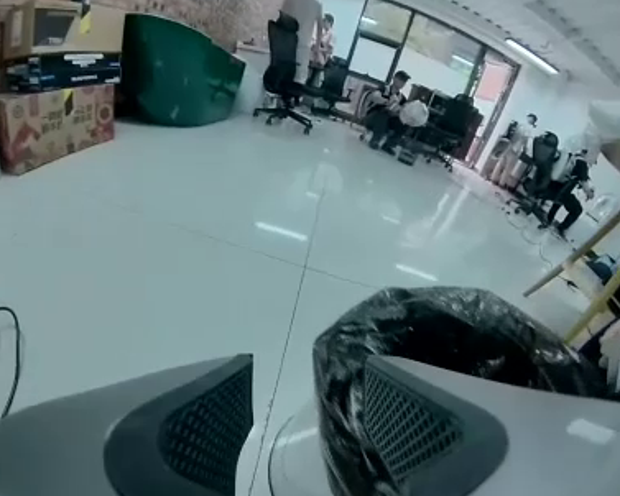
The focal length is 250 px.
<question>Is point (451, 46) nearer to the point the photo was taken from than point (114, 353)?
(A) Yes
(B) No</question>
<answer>B</answer>
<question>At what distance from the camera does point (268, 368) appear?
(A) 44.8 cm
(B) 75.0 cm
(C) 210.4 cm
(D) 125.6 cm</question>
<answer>A</answer>
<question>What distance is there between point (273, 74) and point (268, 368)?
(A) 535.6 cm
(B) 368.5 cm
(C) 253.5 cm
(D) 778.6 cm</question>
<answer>C</answer>
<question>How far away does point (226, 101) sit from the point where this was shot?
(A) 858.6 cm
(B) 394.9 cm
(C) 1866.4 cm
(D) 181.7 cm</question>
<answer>D</answer>
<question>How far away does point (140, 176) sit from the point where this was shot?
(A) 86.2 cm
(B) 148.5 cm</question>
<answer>A</answer>
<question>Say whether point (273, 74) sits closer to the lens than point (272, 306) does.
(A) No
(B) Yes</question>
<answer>A</answer>
